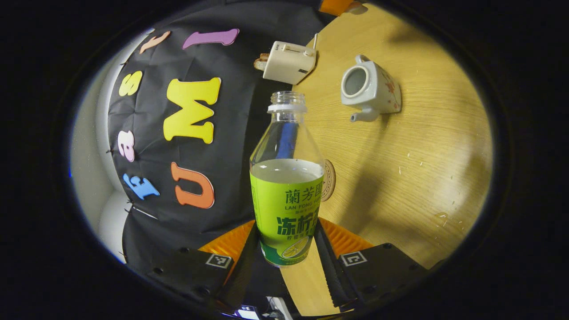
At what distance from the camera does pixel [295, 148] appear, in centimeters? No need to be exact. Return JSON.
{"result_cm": 10}
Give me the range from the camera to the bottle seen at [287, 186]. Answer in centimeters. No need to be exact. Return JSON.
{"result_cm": 9}
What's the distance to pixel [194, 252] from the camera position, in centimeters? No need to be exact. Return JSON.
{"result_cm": 6}
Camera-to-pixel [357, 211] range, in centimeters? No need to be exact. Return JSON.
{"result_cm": 19}
